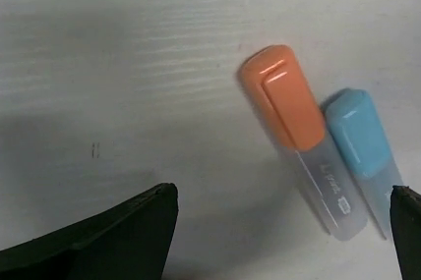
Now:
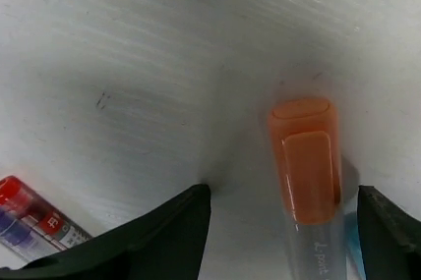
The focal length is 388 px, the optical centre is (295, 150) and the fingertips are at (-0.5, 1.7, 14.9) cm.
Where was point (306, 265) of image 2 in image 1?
[322, 191]
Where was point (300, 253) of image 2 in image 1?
[312, 183]
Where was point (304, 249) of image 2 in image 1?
[314, 176]
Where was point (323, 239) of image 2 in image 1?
[325, 159]
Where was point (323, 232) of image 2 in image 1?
[322, 152]
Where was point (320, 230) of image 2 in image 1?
[319, 151]
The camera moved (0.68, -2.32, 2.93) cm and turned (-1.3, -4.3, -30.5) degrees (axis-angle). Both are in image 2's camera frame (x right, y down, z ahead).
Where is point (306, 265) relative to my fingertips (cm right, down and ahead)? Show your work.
In image 1: (322, 191)
Lens distortion: small
With the camera's turn undone = (322, 191) rotated by (1.3, 4.3, 30.5) degrees = (328, 198)
Disparity in y = 198 - 265 = -67 px
Pixels from centre = 198 - 150 = 48 px
Depth = (focal length · move down - pixels from centre · move ahead) / disparity = (388 · (-2.32) - 48 · 2.93) / (-67) = (-900.16 - 140.64) / (-67) = -1040.8 / (-67) = 15.5 cm
Right of the camera = (x - centre x) · depth / focal length = (306 - 295) · 15.5 / 388 = 0.4 cm
Down from the camera = (y - centre y) · depth / focal length = (265 - 150) · 15.5 / 388 = 4.6 cm
Offset = (right, down, depth) - fingertips = (0.4, 4.6, 15.5) - (-0.5, 1.7, 14.9) = (0.9, 2.9, 0.6) cm
Would closing now pinch that exact spot? no
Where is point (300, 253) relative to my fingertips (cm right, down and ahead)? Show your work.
In image 1: (312, 183)
Lens distortion: small
With the camera's turn undone = (312, 183) rotated by (1.3, 4.3, 30.5) degrees = (323, 186)
Disparity in y = 186 - 253 = -67 px
Pixels from centre = 186 - 150 = 36 px
Depth = (focal length · move down - pixels from centre · move ahead) / disparity = (388 · (-2.32) - 36 · 2.93) / (-67) = (-900.16 - 105.48) / (-67) = -1005.64 / (-67) = 15.0 cm
Right of the camera = (x - centre x) · depth / focal length = (300 - 295) · 15.0 / 388 = 0.2 cm
Down from the camera = (y - centre y) · depth / focal length = (253 - 150) · 15.0 / 388 = 4.0 cm
Offset = (right, down, depth) - fingertips = (0.2, 4.0, 15.0) - (-0.5, 1.7, 14.9) = (0.7, 2.3, 0.1) cm
Would closing now pinch that exact spot? maybe
